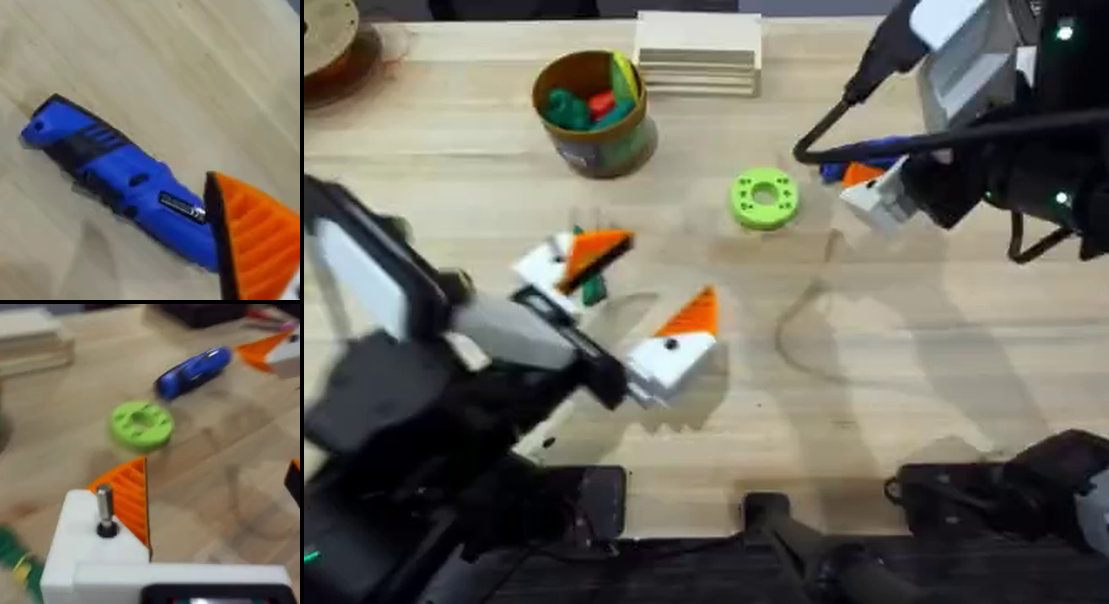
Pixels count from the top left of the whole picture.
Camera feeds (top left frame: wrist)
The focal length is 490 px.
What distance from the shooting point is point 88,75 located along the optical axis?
15.71 inches

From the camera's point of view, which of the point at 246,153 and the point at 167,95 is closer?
the point at 167,95

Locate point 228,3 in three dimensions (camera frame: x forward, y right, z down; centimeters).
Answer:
(50.5, 7.7, -14.7)

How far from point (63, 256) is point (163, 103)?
0.163m

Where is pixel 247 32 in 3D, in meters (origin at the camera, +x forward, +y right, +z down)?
(0.511, 0.096, -0.118)

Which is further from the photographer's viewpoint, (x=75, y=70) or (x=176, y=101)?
(x=176, y=101)

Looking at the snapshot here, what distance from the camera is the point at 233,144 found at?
471 mm

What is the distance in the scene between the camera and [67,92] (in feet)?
1.265

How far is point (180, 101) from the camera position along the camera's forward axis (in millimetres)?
447

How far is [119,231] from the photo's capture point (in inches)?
15.24

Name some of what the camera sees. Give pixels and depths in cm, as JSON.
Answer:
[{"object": "screwdriver", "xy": [127, 179], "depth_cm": 35.3}]

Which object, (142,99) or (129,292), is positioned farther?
(142,99)

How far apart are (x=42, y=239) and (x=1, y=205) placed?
0.039 metres

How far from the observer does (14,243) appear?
339mm

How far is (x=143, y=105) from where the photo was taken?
424mm

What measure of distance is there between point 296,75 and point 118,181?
10.83 inches

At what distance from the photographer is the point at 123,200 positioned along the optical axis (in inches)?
14.08

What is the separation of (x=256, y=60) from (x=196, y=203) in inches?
7.91
